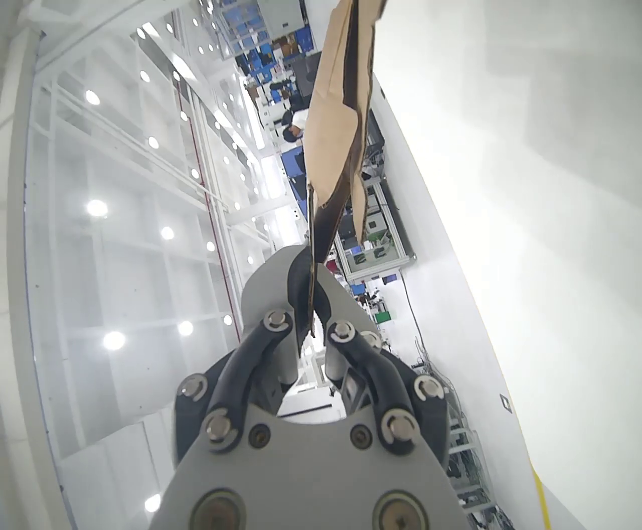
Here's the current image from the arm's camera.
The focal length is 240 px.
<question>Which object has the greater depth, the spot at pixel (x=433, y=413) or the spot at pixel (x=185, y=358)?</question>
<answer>Probably the spot at pixel (x=185, y=358).</answer>
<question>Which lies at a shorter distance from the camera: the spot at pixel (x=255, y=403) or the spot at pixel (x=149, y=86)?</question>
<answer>The spot at pixel (x=255, y=403) is nearer the lens.</answer>
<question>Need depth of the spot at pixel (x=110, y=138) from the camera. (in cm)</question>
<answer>The camera is 416.3 cm from the spot at pixel (x=110, y=138).</answer>
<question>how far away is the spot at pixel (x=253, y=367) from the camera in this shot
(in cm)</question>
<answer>Roughly 7.4 cm from the viewpoint.</answer>
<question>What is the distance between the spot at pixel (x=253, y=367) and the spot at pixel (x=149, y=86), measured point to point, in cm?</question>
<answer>About 718.8 cm, straight-line.</answer>
